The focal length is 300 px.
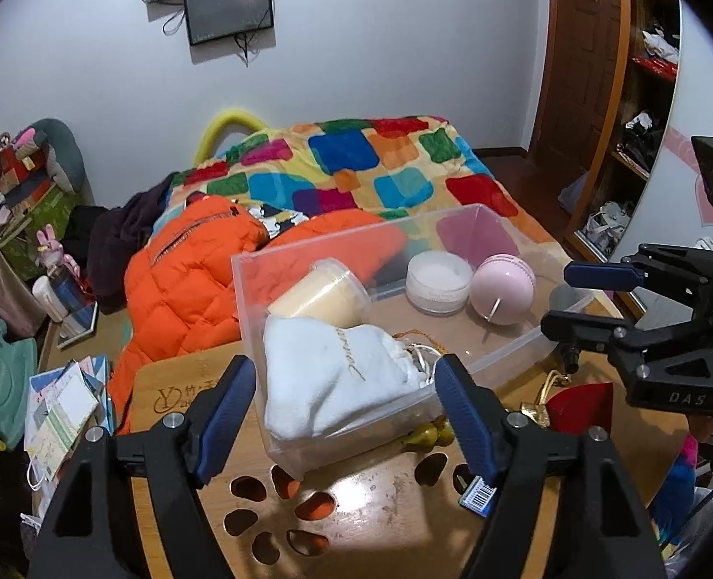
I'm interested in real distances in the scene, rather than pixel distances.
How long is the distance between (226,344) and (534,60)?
2608 millimetres

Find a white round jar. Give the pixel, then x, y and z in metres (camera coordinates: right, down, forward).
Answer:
(437, 283), at (0.073, -0.005, 0.267)

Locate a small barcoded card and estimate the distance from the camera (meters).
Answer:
[479,496], 0.153 meters

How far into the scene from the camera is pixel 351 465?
184 millimetres

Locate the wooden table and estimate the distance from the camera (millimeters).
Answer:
(395, 513), 158 millimeters

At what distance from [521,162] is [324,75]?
169.2 centimetres

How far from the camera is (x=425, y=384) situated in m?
0.160

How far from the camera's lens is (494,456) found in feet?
0.212

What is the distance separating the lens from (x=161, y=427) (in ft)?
0.216

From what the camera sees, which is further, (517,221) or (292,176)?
(292,176)

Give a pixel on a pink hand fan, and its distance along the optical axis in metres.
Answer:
(503, 290), 0.233 metres

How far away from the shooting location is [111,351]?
55.9 centimetres

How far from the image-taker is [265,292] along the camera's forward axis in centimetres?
25.4

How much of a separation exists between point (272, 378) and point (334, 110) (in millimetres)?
1682

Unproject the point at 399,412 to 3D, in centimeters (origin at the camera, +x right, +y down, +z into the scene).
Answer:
(2.2, 6.2, 14.3)

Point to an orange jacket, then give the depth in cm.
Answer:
(184,288), 30.7 cm

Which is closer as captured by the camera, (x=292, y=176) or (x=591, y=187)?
(x=292, y=176)

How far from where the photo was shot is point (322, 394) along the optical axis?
0.126m

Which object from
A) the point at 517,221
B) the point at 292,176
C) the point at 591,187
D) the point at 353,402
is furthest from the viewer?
the point at 591,187

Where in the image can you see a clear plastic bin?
(508, 361)

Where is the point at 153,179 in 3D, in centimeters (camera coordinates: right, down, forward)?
(-111.8, -60.5, 130.4)

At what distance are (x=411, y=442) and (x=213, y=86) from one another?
1617mm

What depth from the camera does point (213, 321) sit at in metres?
0.303
